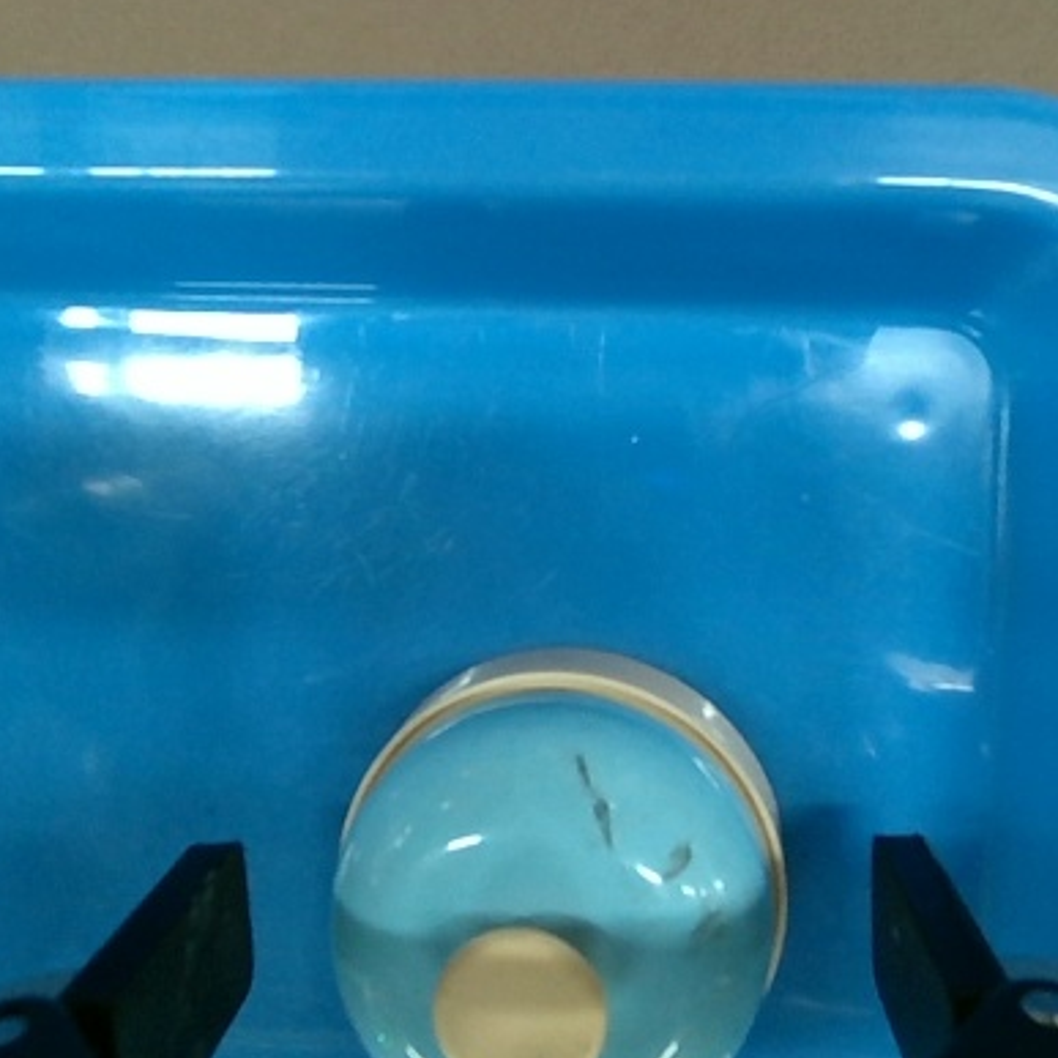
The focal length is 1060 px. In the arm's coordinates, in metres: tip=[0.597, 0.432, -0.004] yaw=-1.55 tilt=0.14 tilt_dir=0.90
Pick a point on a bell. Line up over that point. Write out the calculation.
Bell: at (561, 895)
Spot straight below the gripper: (559, 856)
Error right in the picture ≈ 0.006 m
Error up in the picture ≈ 0.010 m (measured in the arm's xy plane; from this camera angle, the point appears below the landing spot)
Picture right, in the arm's axes = (cos(yaw), sin(yaw)) = (cos(-1.55), sin(-1.55)) = (0.021, -1.000)
Picture up, in the arm's axes = (-sin(yaw), cos(yaw)) = (1.000, 0.021)
Move = error right · picture right + error up · picture up = 0.006 · (0.021, -1.000) + 0.010 · (1.000, 0.021) = (0.010, -0.006) m
Target = tip + move = (0.597, 0.432) + (0.010, -0.006) = (0.607, 0.426) m
Distance to move = √(0.010² + (-0.006)²) = 0.012 m
Already lined up (within 0.02 m)? 0.012 < 0.02, so yes
